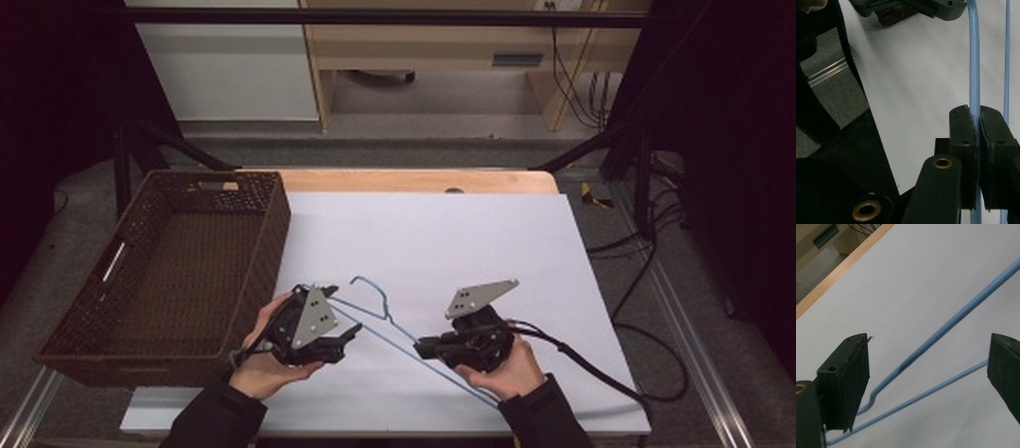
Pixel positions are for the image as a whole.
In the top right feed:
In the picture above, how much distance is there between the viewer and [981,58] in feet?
0.88

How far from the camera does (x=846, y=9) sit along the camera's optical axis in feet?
1.42

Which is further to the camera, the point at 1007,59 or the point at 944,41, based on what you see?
the point at 944,41

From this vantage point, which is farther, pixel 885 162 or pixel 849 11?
pixel 849 11

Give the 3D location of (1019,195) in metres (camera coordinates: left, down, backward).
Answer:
(-0.030, 0.022, -0.059)

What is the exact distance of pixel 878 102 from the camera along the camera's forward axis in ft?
0.96

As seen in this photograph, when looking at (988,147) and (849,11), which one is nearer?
(988,147)

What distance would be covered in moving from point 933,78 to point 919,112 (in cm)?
4.7

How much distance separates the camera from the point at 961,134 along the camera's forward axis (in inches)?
3.24

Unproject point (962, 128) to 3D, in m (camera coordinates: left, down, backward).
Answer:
(-0.021, 0.006, -0.086)

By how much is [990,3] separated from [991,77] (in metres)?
0.13

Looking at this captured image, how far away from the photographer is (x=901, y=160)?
0.24m

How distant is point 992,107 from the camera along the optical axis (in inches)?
9.06

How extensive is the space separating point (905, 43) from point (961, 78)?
0.354ft

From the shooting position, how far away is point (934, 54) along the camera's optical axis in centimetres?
29.9

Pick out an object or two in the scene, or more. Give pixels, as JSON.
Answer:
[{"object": "thicker wire", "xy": [973, 50]}]

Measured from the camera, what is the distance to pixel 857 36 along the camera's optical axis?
1.249 feet

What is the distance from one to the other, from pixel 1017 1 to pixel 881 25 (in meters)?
0.20
